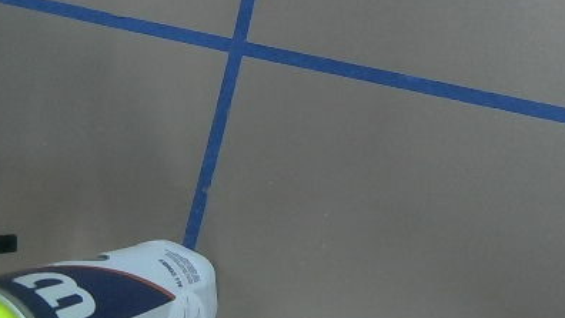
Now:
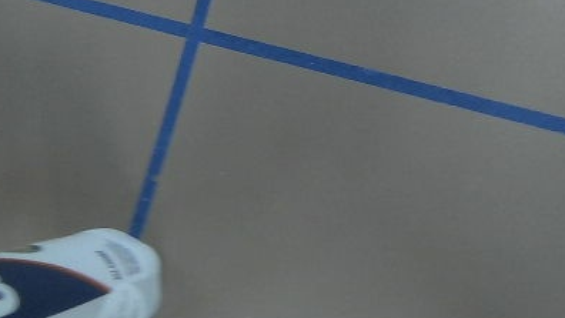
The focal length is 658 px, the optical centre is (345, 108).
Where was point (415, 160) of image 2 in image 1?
[460, 163]
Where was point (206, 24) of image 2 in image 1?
[248, 38]
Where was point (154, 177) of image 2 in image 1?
[204, 189]
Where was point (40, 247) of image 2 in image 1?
[108, 256]
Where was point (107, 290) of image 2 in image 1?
[172, 296]
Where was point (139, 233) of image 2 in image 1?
[193, 244]
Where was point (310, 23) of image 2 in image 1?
[350, 33]
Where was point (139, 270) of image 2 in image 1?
[198, 278]
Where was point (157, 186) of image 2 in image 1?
[208, 197]
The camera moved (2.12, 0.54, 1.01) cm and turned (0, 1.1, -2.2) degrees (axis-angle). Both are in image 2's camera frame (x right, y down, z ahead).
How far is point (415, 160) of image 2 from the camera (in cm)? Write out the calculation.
Match in image 1: (460, 163)
Lens distortion: small
With the camera's turn undone = (460, 163) rotated by (0, -1.1, 2.2) degrees = (445, 167)
Disparity in x = 445 - 415 = 30 px
Pixels from centre = 445 - 345 = 100 px
Depth = (focal length × move right - pixels from centre × move ahead) / disparity = (658 × 2.12 - 100 × 1.01) / 30 = (1394.96 - 101) / 30 = 1293.96 / 30 = 43.1 cm
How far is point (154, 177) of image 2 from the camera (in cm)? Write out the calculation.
Match in image 1: (204, 189)
Lens distortion: small
With the camera's turn undone = (204, 189) rotated by (0, -1.1, 2.2) degrees = (188, 184)
Disparity in x = 188 - 154 = 34 px
Pixels from centre = 188 - 345 = -157 px
Depth = (focal length × move right - pixels from centre × move ahead) / disparity = (658 × 2.12 - (-157) × 1.01) / 34 = (1394.96 - (-158.57)) / 34 = 1553.53 / 34 = 45.7 cm
